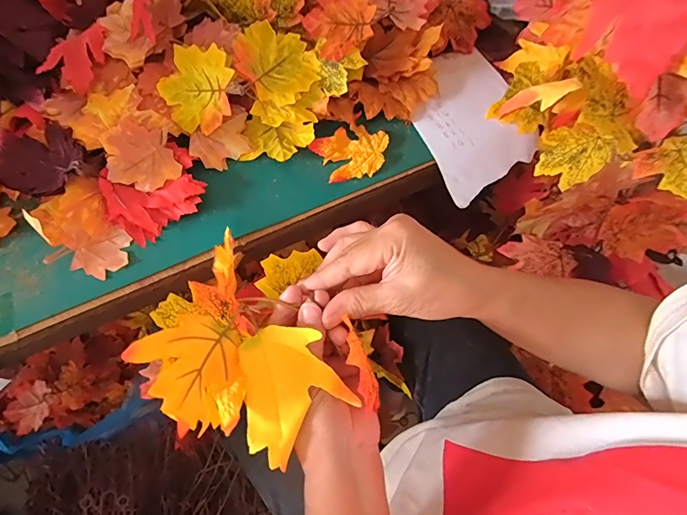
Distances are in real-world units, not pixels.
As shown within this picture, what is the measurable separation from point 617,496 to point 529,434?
9.6 centimetres

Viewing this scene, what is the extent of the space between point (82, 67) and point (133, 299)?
0.264 m

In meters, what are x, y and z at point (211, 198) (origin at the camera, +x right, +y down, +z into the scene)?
(-0.148, -0.065, 0.432)

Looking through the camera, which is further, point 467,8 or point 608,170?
point 467,8

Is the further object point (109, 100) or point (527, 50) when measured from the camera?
point (527, 50)

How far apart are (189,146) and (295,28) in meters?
0.192

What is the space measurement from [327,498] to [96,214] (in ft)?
1.138

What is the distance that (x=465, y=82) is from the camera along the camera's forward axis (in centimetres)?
52.6

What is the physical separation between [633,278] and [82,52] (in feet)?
2.171

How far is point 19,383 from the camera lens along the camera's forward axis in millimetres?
712

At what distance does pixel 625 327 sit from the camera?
1.073ft

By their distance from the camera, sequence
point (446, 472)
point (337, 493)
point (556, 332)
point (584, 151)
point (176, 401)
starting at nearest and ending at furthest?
point (176, 401)
point (337, 493)
point (556, 332)
point (446, 472)
point (584, 151)

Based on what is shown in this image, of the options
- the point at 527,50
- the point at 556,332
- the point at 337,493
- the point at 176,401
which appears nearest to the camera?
the point at 176,401

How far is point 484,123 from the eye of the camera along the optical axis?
19.64 inches

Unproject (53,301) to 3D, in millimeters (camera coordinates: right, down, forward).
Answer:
(-291, 44, 373)

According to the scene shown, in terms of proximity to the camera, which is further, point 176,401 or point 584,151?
point 584,151

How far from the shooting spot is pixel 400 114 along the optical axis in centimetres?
48.4

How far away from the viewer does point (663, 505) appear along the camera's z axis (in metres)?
0.223

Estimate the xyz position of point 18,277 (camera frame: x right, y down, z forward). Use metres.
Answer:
(-0.337, 0.021, 0.382)

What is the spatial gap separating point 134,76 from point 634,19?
0.467m

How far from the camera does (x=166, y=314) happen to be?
258mm

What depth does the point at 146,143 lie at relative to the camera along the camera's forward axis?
1.359 feet

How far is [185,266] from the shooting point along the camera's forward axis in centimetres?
40.3
